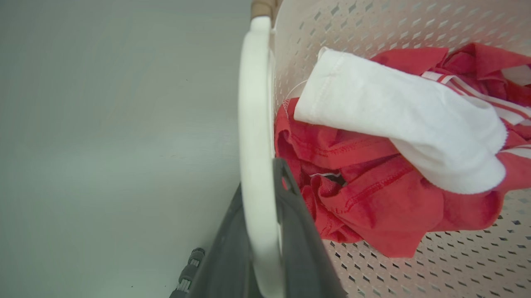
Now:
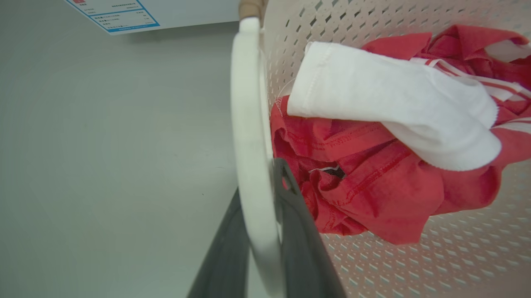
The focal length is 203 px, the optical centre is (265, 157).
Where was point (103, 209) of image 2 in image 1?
[121, 79]
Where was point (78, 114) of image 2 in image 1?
[104, 14]
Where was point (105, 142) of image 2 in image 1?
[124, 34]
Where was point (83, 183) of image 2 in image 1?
[107, 61]
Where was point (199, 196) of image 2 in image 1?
[192, 73]
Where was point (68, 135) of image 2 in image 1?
[96, 28]
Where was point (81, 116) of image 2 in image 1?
[107, 16]
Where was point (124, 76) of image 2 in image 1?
out of view
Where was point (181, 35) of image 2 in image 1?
out of view
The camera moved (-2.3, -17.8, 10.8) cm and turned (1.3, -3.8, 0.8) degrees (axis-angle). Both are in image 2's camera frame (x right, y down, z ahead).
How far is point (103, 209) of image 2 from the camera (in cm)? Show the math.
Same point in image 1: (121, 79)
Lens distortion: too large to triangulate
Depth ≈ 23.1 cm
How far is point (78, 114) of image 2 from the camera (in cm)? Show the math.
Same point in image 1: (104, 14)
Lens distortion: too large to triangulate
Depth ≈ 24.1 cm
